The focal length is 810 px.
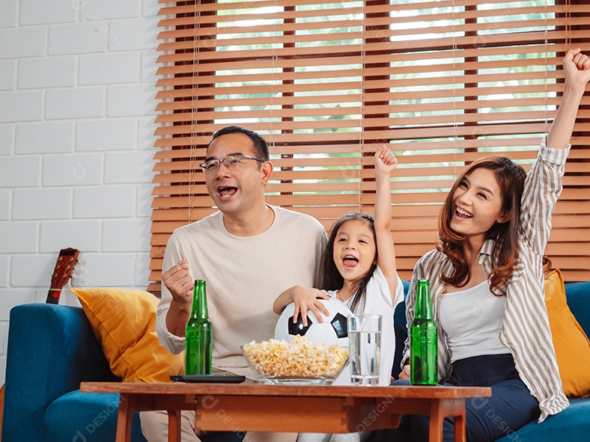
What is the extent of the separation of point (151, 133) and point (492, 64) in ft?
4.45

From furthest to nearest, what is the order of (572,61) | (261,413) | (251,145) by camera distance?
(251,145)
(572,61)
(261,413)

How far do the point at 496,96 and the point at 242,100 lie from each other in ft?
3.22

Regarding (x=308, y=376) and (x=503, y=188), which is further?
(x=503, y=188)

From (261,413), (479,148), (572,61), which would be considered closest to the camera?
(261,413)

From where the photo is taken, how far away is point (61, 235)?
330 cm

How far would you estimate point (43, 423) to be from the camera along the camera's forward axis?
230 cm

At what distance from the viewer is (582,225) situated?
2.86m

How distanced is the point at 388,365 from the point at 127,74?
1864mm

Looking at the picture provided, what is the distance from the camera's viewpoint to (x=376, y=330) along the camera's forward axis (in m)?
1.58

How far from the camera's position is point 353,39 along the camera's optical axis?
3133mm

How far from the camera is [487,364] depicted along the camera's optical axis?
207cm

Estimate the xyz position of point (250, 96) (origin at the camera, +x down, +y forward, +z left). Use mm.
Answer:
(-503, 3263, 179)

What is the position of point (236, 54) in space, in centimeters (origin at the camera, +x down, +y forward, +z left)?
(-67, 325, 23)

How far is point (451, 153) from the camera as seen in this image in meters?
3.02

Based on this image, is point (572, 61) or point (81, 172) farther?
point (81, 172)

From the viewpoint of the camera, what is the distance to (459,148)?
302cm

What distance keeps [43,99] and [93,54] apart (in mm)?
290

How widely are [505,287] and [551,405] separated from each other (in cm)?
31

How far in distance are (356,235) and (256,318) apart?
37 centimetres

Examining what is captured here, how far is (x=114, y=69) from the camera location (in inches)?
131

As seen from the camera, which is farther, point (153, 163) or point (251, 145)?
point (153, 163)

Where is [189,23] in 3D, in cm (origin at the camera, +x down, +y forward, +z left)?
(-80, 327, 43)
